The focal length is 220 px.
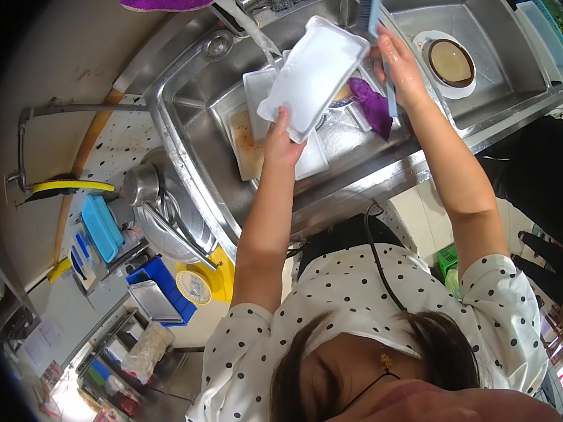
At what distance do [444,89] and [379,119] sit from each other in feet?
0.834

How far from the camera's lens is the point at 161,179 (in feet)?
2.180

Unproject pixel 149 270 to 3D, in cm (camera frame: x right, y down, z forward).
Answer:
(-83.8, 36.0, 113.3)

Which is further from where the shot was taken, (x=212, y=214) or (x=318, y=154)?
(x=318, y=154)

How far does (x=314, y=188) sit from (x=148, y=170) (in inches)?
21.77

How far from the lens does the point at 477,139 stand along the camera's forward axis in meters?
0.316

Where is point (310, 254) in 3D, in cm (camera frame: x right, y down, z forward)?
(6.1, 9.4, 45.8)

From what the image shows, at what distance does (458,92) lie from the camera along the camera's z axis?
1.395 ft

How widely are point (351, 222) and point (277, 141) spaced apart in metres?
0.225

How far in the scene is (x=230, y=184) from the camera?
612 millimetres

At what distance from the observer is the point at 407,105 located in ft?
0.841

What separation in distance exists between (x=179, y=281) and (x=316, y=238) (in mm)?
905

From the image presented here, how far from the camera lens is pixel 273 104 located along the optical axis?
1.214 ft

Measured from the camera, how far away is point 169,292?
120.3 centimetres

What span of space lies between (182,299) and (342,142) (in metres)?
1.350

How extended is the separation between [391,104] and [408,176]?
6.83 inches

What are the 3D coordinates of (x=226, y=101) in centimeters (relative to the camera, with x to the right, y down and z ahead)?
(-18.7, -35.3, 62.3)

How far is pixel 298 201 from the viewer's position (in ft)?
2.412

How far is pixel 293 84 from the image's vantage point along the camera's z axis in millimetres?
333
